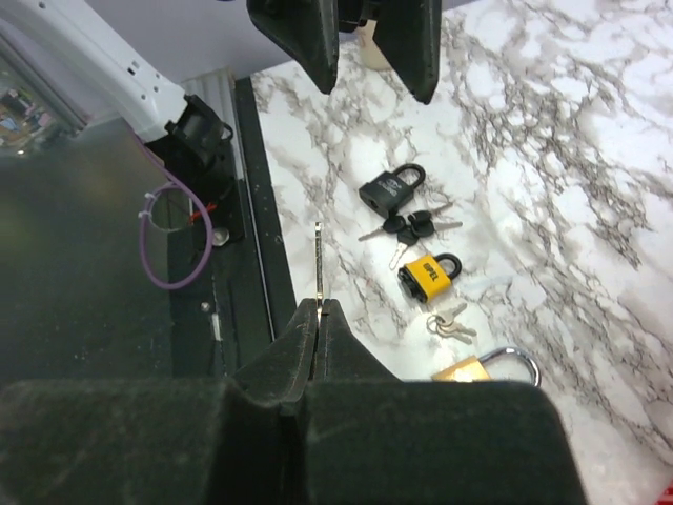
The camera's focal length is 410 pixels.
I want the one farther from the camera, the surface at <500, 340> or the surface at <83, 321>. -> the surface at <83, 321>
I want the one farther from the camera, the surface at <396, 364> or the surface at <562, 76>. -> the surface at <562, 76>
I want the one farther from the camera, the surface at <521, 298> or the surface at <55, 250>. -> the surface at <55, 250>
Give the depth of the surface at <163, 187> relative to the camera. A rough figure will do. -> ~64 cm
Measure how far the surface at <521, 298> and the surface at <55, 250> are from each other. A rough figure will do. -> ~66 cm
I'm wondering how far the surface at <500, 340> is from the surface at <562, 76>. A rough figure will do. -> ~42 cm
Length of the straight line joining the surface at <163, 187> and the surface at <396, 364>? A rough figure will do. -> ~44 cm
